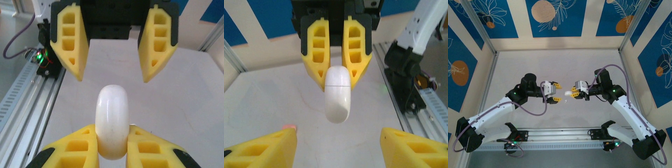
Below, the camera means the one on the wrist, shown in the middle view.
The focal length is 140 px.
Q: Find the distance between the slippery charging case at pixel 336,99 and the camera.
(A) 21.1 centimeters (B) 9.7 centimeters
A: (B) 9.7 centimeters
Q: What is the true 3D distance from the slippery charging case at pixel 336,99 to the point at 311,49?
(A) 11.8 centimeters (B) 25.7 centimeters (C) 5.4 centimeters
A: (C) 5.4 centimeters
Q: Under 20 centimeters from the camera, the point at 356,132?
(A) Yes (B) No
A: (B) No
Q: Say the depth of the point at 392,149.
(A) 7.3 centimeters (B) 16.0 centimeters
A: (A) 7.3 centimeters
Q: Guess how far the point at 311,49 is from the lens.
(A) 47.9 centimeters (B) 30.4 centimeters (C) 19.3 centimeters (D) 12.3 centimeters
A: (D) 12.3 centimeters
